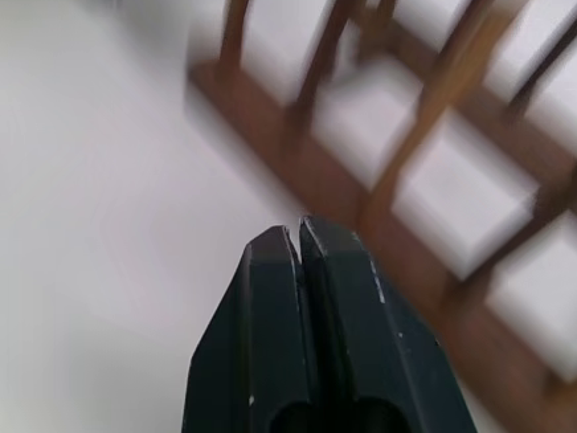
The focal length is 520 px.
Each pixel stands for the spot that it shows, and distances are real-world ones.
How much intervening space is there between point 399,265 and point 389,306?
92mm

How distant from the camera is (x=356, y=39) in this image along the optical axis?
223 mm

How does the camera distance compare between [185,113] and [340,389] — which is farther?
[185,113]

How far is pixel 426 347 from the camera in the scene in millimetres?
67

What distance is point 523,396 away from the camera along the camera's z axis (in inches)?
5.85

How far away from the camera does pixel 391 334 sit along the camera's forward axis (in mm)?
66

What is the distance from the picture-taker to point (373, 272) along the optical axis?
0.244 feet

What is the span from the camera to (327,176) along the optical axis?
0.171m

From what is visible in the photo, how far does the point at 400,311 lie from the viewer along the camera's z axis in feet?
0.230

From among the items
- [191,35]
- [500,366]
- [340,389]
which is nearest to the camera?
[340,389]

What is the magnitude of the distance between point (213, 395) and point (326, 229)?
0.034m

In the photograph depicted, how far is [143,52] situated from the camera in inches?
7.34

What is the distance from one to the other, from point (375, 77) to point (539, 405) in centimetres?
14.3

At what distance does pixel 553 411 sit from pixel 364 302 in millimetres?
110

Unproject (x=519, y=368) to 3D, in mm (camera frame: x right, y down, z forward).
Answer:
(64, 42, 151)

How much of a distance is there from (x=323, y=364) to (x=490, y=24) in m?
0.080

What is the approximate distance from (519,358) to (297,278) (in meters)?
0.104

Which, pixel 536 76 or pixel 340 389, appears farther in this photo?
pixel 536 76

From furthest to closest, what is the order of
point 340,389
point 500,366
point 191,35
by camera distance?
point 191,35 > point 500,366 > point 340,389

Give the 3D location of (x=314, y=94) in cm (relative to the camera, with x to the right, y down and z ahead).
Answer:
(0.8, -3.9, 16.9)

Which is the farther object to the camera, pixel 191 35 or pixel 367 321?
pixel 191 35

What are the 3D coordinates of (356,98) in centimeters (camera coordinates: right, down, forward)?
(2.8, -4.9, 21.9)

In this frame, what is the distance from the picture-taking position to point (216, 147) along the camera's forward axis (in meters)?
0.177
